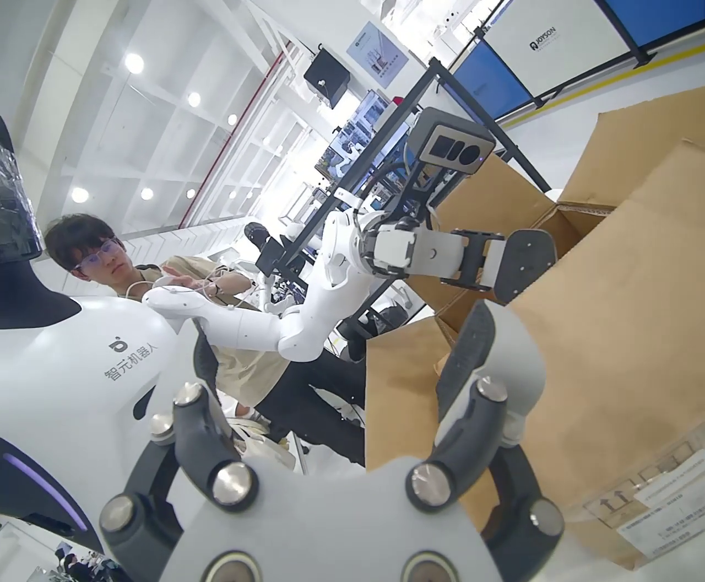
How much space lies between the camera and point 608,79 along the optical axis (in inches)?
71.91

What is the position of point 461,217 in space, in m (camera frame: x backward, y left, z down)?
(-0.412, -0.193, -0.117)

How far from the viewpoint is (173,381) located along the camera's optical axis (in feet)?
0.308

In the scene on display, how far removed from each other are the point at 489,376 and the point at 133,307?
52.5 centimetres

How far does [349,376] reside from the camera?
123.6cm

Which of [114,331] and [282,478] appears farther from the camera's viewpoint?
[114,331]

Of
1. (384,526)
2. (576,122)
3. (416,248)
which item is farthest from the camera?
(576,122)

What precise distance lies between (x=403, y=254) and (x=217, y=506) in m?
0.216

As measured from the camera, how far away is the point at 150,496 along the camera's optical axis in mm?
74

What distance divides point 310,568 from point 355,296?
35.9 centimetres

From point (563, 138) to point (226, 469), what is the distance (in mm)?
2890

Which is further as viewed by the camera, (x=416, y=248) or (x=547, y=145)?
(x=547, y=145)

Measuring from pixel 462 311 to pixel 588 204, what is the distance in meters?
0.221

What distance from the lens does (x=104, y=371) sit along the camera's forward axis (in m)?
0.341

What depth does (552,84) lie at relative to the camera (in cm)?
250.1

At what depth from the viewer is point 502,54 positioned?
2.697 metres

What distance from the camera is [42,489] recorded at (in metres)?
0.284

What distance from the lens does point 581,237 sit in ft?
1.172

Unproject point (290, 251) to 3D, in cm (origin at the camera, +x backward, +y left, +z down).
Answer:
(-101.9, 18.6, -15.2)

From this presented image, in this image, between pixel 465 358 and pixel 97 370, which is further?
pixel 97 370

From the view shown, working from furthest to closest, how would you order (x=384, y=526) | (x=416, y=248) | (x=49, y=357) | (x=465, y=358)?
(x=49, y=357) → (x=416, y=248) → (x=465, y=358) → (x=384, y=526)

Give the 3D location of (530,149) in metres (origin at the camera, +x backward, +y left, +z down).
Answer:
(-2.320, -1.770, -1.325)
